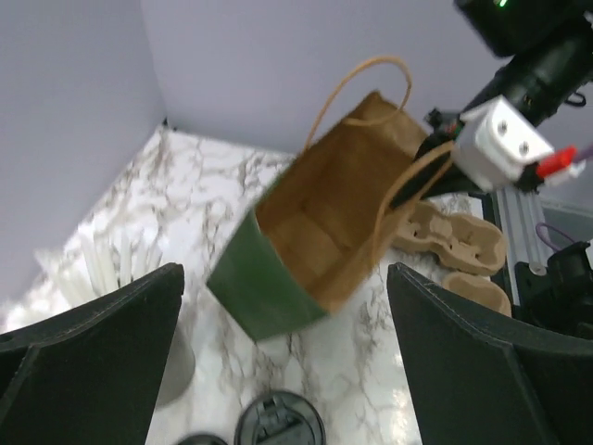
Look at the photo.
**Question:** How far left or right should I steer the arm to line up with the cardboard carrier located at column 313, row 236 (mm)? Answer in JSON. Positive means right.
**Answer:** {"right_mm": 29}

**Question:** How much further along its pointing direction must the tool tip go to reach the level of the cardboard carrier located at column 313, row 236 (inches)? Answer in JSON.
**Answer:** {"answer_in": 10.5}

